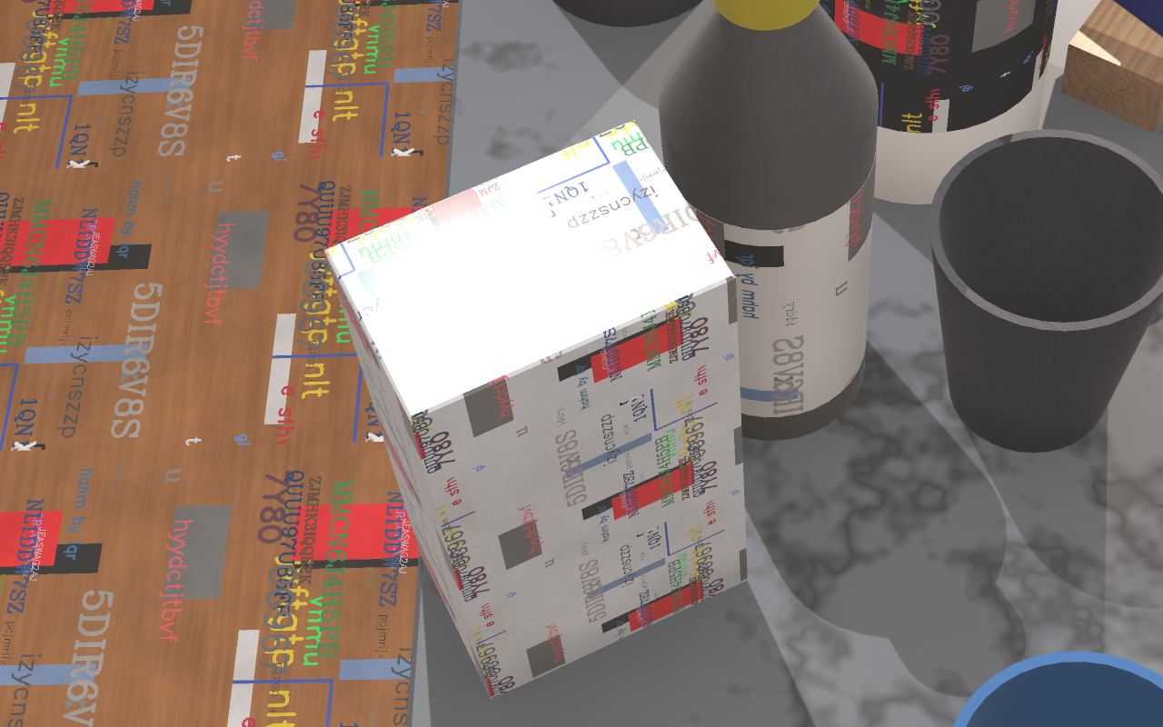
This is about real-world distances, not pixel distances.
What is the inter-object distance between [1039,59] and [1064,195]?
0.223ft

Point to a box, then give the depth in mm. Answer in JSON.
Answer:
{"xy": [557, 401], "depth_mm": 539}

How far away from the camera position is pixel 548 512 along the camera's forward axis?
581mm

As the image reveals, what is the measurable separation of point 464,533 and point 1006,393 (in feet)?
0.618

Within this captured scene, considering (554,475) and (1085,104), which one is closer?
(554,475)

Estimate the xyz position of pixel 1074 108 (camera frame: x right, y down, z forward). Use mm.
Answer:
(180, -93, 765)

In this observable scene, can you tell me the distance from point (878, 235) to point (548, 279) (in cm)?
23.6

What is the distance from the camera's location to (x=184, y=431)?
149.2cm

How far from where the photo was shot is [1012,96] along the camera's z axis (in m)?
0.712

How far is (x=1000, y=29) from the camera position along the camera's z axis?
26.64 inches

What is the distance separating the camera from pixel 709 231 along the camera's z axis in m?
0.612

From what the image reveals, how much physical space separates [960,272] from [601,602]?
159mm

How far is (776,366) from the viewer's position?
661mm

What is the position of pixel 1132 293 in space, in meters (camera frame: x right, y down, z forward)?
(0.174, -0.022, 0.664)

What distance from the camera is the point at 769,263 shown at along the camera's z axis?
24.20 inches

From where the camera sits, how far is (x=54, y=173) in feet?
5.359

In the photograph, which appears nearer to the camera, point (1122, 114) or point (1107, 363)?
point (1107, 363)

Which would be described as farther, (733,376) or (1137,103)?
(1137,103)
